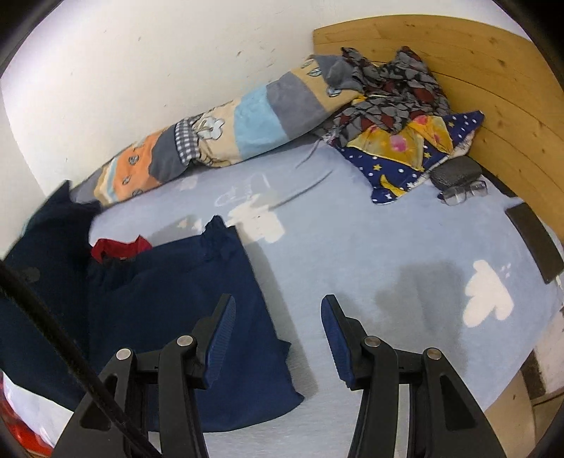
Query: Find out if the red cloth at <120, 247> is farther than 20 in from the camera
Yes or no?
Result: No.
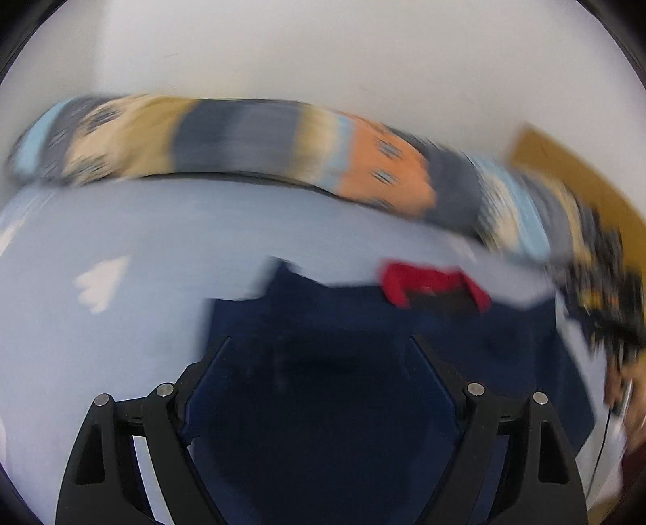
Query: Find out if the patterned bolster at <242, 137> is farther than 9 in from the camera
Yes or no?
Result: Yes.
